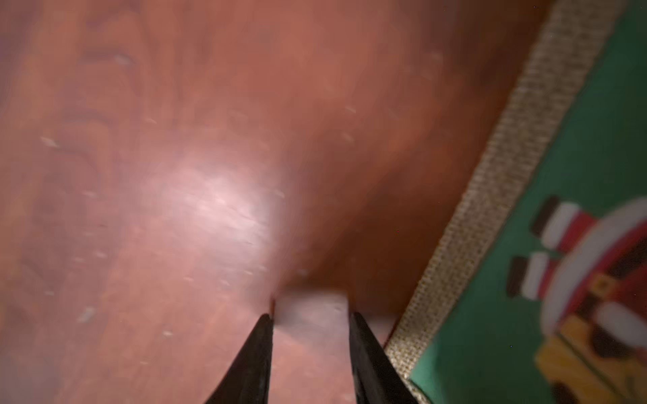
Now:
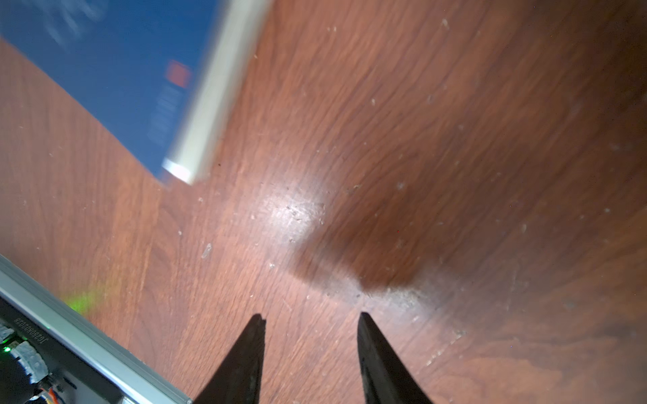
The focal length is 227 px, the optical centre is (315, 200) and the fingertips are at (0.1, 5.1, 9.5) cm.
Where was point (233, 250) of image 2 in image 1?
[122, 316]
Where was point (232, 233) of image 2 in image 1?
[121, 299]
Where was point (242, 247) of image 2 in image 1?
[133, 313]
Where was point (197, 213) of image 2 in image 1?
[73, 274]
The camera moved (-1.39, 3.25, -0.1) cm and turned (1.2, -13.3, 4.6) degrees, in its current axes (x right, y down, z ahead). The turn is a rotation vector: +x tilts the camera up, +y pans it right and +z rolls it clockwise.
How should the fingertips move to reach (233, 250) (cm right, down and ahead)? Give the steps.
Same point in image 1: (122, 316)
Lens distortion: small
With the camera's turn undone = (122, 316) rotated by (-1.2, 13.3, -4.6) degrees = (206, 316)
Parallax in y = 316 − 250 = 66 px
Pixels from centre = 316 − 200 = 116 px
Depth = (focal length × move down − pixels from centre × move ahead) / parallax = (227 × 3.25 − 116 × (-0.1)) / 66 = (737.75 − (-11.6)) / 66 = 749.35 / 66 = 11.4 cm
Right of the camera = (x − centre x) × depth / focal length = (233 − 315) × 11.4 / 227 = -4.1 cm
Down from the camera = (y − centre y) × depth / focal length = (250 − 200) × 11.4 / 227 = 2.5 cm
From the fingertips = (right, down, depth) − fingertips = (-4.1, 2.5, 11.4) − (0.1, 5.1, 9.5) = (-4.2, -2.6, 1.9) cm
Between the fingers? no
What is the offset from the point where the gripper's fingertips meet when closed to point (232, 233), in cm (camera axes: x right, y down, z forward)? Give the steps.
Same point in image 1: (121, 299)
Lens distortion: small
With the camera's turn undone = (121, 299) rotated by (-1.2, 13.3, -4.6) degrees = (204, 301)
Parallax in y = 301 − 233 = 68 px
Pixels from centre = 301 − 200 = 101 px
Depth = (focal length × move down − pixels from centre × move ahead) / parallax = (227 × 3.25 − 101 × (-0.1)) / 68 = (737.75 − (-10.1)) / 68 = 747.85 / 68 = 11.0 cm
Right of the camera = (x − centre x) × depth / focal length = (232 − 315) × 11.0 / 227 = -4.0 cm
Down from the camera = (y − centre y) × depth / focal length = (233 − 200) × 11.0 / 227 = 1.6 cm
From the fingertips = (right, down, depth) − fingertips = (-4.0, 1.6, 11.0) − (0.1, 5.1, 9.5) = (-4.1, -3.5, 1.5) cm
Between the fingers? no
